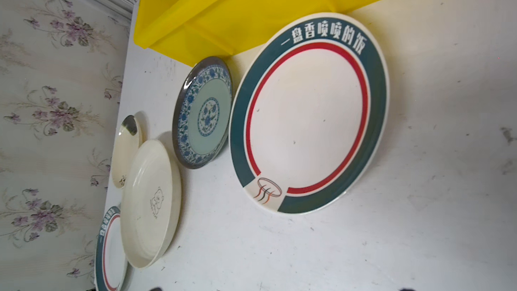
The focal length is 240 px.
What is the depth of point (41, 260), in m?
0.559
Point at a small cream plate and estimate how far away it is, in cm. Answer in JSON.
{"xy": [129, 136], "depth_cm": 54.1}
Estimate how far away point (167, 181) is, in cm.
40.6
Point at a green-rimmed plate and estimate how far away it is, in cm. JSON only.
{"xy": [311, 100], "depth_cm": 23.3}
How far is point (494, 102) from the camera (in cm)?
14.8
